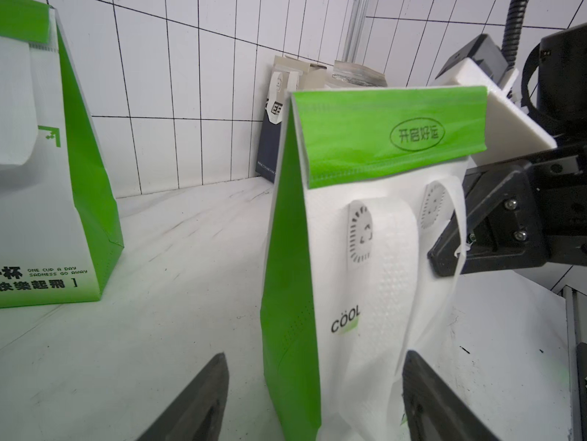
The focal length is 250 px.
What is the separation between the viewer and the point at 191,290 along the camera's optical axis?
1.093 feet

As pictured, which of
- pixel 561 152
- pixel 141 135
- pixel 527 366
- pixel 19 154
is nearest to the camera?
pixel 561 152

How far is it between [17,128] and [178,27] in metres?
0.382

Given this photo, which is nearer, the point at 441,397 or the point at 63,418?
the point at 441,397

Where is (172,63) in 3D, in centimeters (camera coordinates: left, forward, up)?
(23.0, 48.7, 28.1)

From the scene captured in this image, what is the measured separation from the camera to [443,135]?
0.343 ft

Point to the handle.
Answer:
[391, 268]

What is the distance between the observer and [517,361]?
326 mm

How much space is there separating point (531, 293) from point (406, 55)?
599mm

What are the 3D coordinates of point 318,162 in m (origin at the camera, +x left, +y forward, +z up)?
(-0.009, 0.088, 0.019)

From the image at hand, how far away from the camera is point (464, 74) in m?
0.142

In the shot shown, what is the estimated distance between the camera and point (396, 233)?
0.091m

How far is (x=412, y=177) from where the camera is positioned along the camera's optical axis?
10.4 cm

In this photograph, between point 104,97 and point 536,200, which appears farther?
point 104,97

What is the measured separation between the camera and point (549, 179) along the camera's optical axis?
0.146 m

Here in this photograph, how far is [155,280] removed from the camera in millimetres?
337

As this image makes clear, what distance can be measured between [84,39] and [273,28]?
0.368 m

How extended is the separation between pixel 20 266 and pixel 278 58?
1.876 feet
